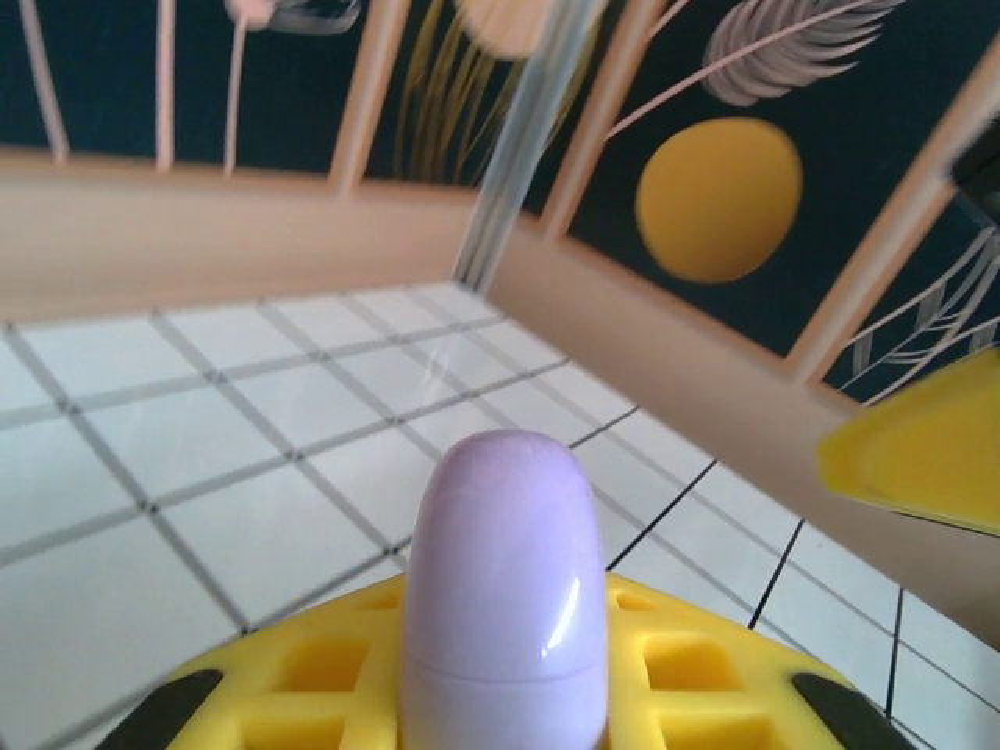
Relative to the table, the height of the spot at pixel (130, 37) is 201 mm.
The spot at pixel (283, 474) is 0 mm above the table.
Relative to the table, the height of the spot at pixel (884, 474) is 236 mm.
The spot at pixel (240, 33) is 222 mm above the table.
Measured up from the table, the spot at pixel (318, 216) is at 72 mm.
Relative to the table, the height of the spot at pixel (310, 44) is 228 mm.
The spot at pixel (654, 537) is 0 mm above the table.
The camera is 287 mm above the table.
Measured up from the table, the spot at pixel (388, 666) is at 229 mm.
